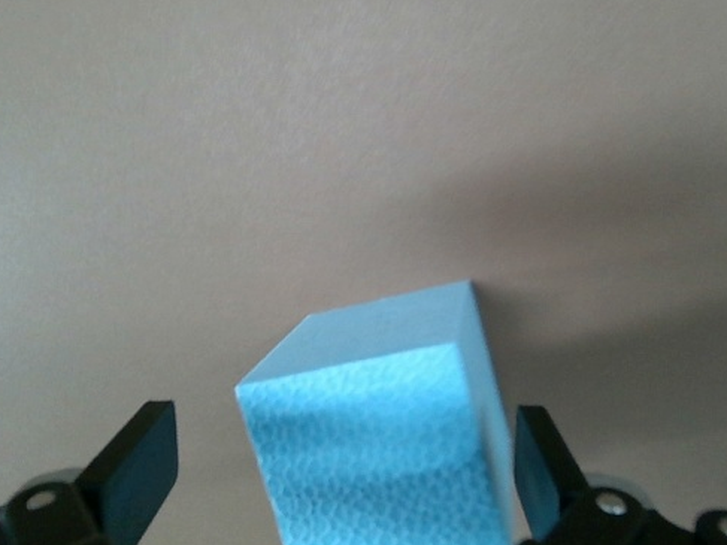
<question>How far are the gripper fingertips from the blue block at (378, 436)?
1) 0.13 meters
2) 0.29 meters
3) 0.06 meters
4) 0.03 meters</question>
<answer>4)</answer>
